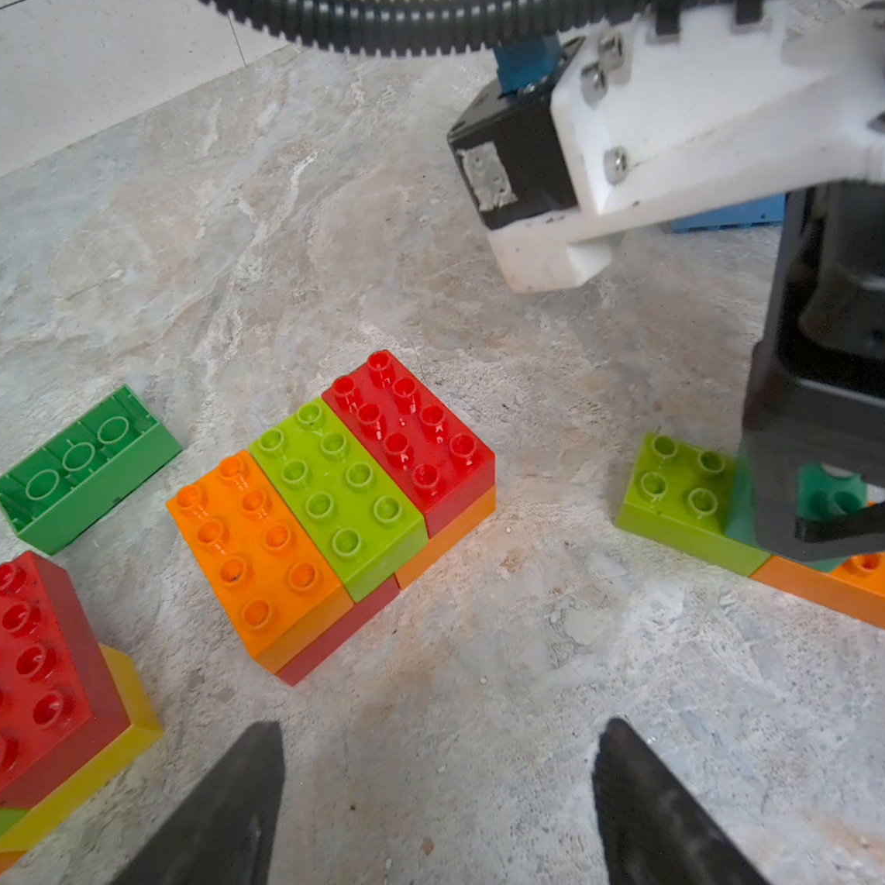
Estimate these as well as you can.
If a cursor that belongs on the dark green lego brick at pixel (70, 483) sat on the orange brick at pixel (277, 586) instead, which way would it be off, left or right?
right
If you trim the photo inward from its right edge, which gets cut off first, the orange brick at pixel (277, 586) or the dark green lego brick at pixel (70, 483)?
the orange brick
